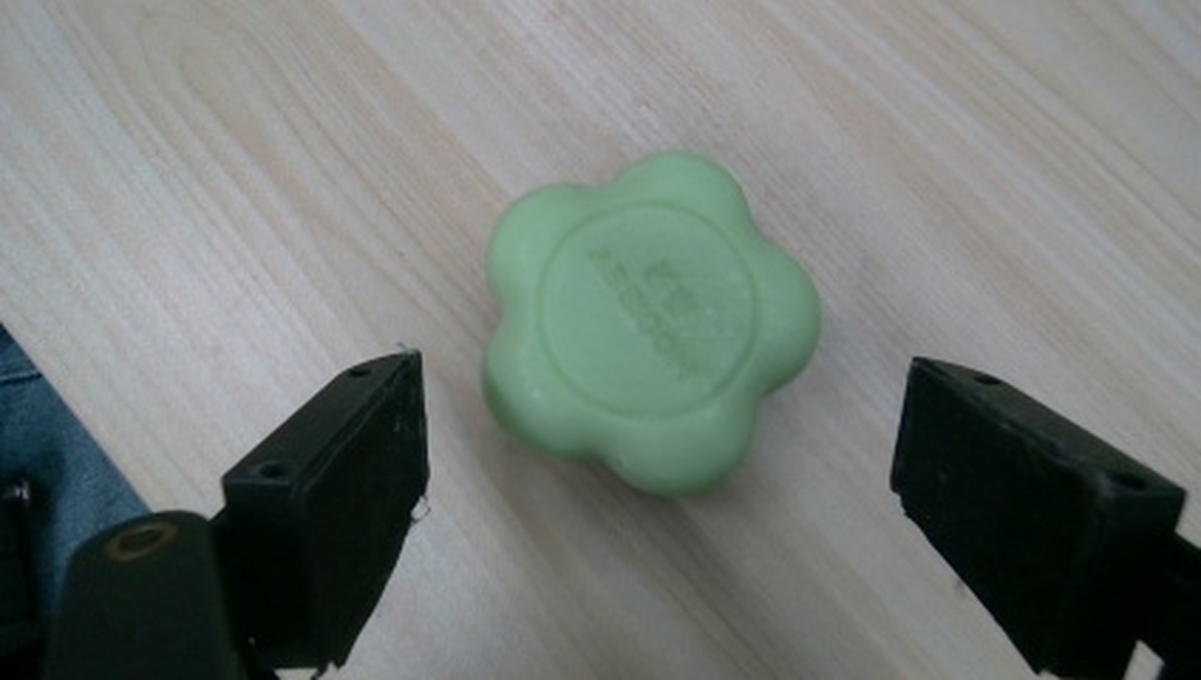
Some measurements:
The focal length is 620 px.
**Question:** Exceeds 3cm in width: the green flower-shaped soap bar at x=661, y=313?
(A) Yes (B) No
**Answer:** (A)

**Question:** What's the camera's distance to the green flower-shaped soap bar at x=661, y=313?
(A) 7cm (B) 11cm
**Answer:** (B)

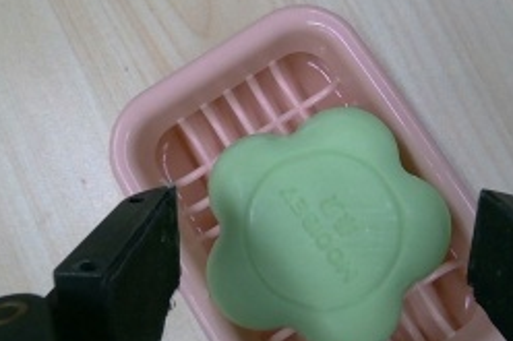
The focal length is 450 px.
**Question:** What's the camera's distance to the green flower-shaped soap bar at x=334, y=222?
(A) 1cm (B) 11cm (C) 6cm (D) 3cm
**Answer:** (B)

